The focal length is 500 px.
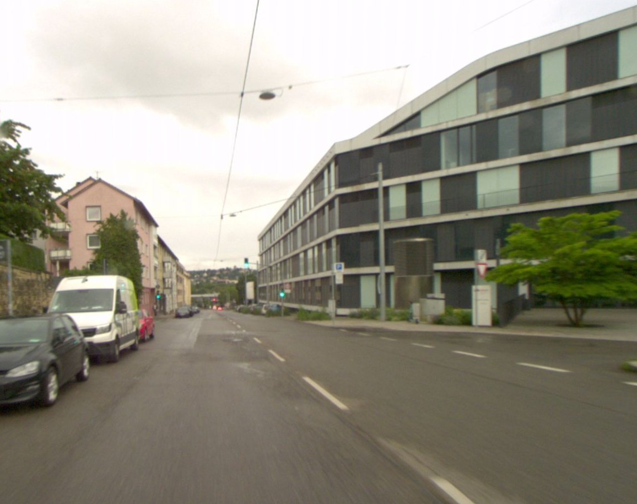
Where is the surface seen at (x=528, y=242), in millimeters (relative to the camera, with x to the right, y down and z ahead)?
(9823, -296, 28250)

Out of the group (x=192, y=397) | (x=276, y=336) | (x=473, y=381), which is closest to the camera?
(x=192, y=397)

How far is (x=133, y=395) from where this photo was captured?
861cm

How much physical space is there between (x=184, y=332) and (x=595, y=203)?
26.8m

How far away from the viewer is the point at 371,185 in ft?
152

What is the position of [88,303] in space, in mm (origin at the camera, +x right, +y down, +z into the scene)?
(-6916, 1468, 13825)

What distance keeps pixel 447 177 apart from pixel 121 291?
3293 cm

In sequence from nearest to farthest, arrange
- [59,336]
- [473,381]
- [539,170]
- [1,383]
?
[1,383]
[59,336]
[473,381]
[539,170]

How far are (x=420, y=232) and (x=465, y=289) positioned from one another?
5594 millimetres

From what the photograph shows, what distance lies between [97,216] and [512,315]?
124 ft

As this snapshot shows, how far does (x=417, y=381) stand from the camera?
11514 millimetres

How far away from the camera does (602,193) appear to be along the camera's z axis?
37946 mm

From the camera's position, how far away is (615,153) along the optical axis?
1487 inches

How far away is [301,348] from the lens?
1933 cm

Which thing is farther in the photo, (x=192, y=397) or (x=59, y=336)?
(x=192, y=397)

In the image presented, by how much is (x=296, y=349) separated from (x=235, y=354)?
8.78 feet

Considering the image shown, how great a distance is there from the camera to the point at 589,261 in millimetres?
24864

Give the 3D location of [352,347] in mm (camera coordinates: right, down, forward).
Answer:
(1066, 3690, 19774)

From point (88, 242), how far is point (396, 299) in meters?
30.5

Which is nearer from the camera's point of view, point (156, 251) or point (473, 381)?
point (473, 381)

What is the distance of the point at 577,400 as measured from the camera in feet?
32.2

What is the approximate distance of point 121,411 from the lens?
7171mm

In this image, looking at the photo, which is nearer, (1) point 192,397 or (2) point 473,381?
(1) point 192,397
